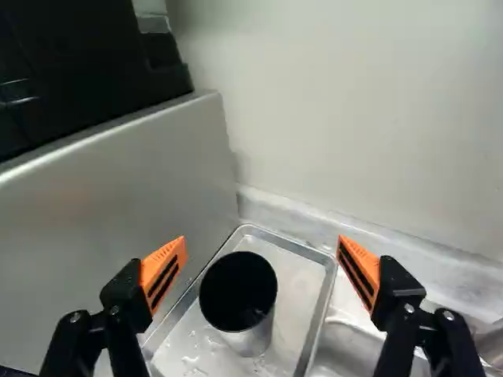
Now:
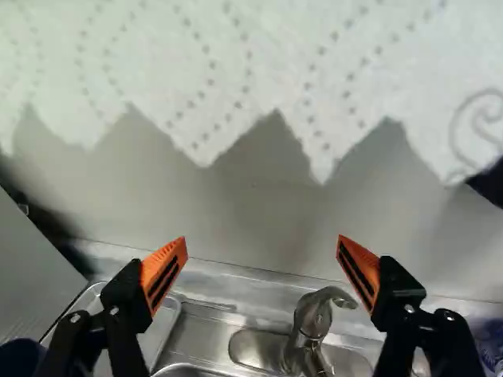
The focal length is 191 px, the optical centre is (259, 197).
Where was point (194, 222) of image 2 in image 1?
[393, 175]
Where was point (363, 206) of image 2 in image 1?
out of view
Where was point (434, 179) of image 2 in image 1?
out of view
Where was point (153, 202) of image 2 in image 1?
[354, 146]
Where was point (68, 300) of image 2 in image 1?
[228, 234]
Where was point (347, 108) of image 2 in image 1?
out of view
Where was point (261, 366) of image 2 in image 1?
hidden
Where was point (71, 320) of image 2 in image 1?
on the gripper
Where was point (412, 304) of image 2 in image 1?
on the gripper
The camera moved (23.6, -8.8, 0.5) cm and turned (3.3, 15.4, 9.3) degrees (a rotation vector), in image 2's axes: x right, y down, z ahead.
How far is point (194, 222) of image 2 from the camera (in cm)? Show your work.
Same point in image 1: (393, 175)
Lens distortion: small
With the camera's turn undone = (393, 175) rotated by (-3.3, -15.4, -9.3) degrees = (323, 174)
Parallax in x = 323 - 194 = 129 px
Pixels from centre = 323 - 259 = 64 px
Depth = (focal length · move right - pixels from centre · move ahead) / parallax = (191 · 23.6 - 64 · 0.5) / 129 = (4507.6 - 32) / 129 = 4475.6 / 129 = 34.7 cm
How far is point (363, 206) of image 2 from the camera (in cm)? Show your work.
Same point in image 1: out of view, so can't triangulate
Depth by eye ≈ 26.0 cm
